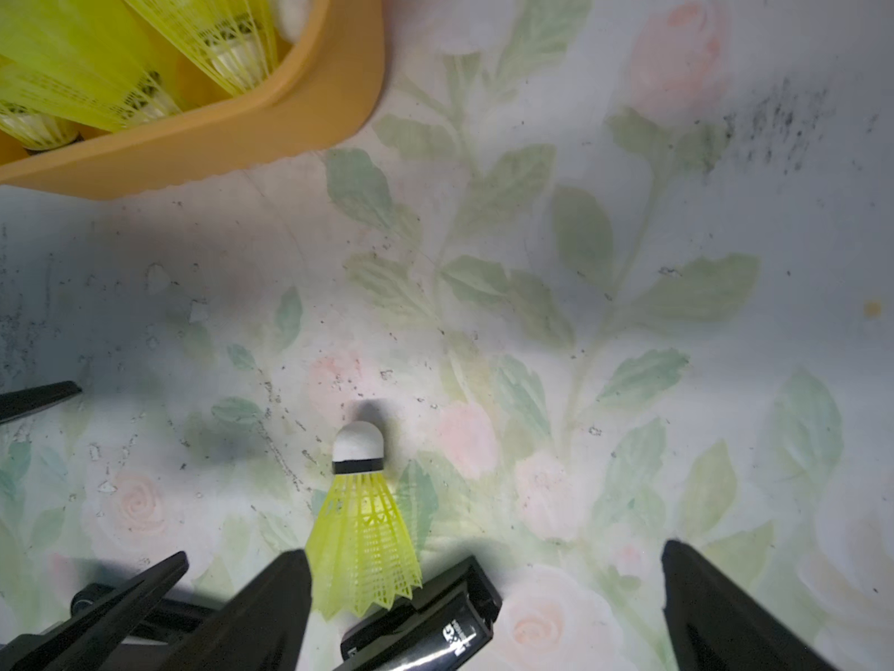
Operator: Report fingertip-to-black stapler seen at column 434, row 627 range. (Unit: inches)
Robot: 4.6 in
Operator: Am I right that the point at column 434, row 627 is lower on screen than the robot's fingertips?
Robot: yes
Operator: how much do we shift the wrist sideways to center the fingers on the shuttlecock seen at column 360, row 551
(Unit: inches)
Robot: 2.2 in left
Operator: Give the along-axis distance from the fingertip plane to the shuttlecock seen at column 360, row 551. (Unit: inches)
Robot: 2.4 in
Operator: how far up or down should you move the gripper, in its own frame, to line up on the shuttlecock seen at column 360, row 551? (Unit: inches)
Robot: 3.0 in down
